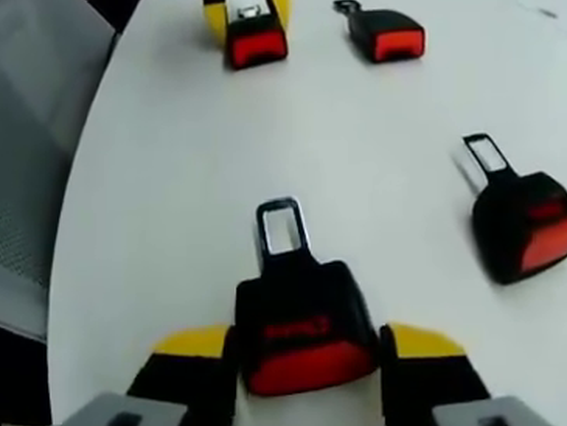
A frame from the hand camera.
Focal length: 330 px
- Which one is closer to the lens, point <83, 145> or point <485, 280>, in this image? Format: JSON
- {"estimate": "point <485, 280>"}
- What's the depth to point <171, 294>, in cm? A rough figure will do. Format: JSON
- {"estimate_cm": 15}
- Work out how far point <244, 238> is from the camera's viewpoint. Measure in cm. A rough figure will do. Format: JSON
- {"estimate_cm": 16}
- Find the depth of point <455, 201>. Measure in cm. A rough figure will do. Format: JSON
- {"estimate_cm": 16}
